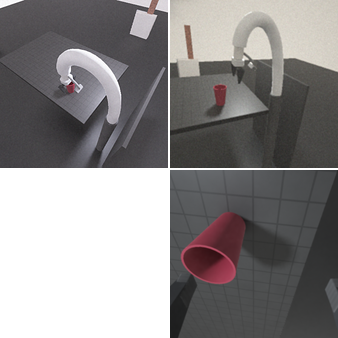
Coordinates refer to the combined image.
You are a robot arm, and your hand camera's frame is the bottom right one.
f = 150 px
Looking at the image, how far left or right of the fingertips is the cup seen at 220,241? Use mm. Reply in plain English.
The side-to-side move that centers the gripper on the cup seen at 220,241 is 56 millimeters to the left.

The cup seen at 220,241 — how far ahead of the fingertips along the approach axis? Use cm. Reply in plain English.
The fingertips would draw even with the cup seen at 220,241 after a forward move of 9.4 centimeters.

